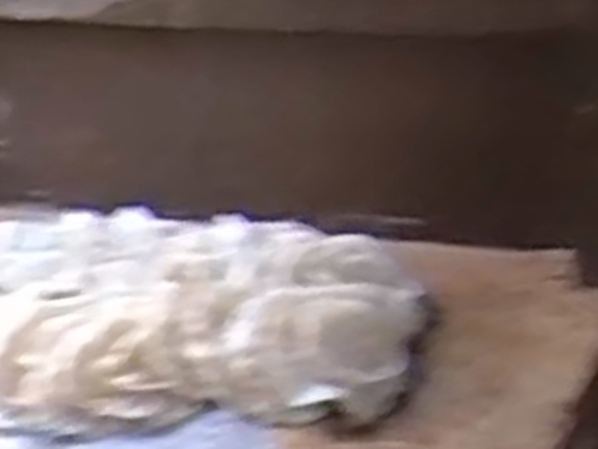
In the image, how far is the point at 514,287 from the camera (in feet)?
2.30

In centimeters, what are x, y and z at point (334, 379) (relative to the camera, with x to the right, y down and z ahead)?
(1.7, 7.3, 61.3)

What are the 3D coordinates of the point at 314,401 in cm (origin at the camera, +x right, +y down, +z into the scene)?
(0.7, 8.3, 61.2)

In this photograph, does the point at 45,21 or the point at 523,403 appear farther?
the point at 45,21

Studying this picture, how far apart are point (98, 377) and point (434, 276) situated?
0.20 meters

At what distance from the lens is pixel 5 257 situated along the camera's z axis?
2.519ft

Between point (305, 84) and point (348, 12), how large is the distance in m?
0.07

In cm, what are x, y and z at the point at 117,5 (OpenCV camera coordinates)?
(-10.6, -12.8, 77.5)

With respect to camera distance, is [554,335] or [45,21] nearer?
[554,335]

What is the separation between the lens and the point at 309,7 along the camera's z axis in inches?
28.18

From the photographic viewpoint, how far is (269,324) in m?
0.63

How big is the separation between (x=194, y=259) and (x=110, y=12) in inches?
6.75

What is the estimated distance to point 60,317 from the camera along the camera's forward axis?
0.67 meters

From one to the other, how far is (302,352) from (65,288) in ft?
0.57

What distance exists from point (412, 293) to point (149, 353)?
0.458 feet

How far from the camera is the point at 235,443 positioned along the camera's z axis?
2.005 feet

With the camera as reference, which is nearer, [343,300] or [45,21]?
[343,300]

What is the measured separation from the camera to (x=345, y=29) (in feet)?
2.31

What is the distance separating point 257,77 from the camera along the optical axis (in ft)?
2.52

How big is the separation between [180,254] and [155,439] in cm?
11.8

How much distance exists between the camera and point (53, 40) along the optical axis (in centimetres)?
81.3
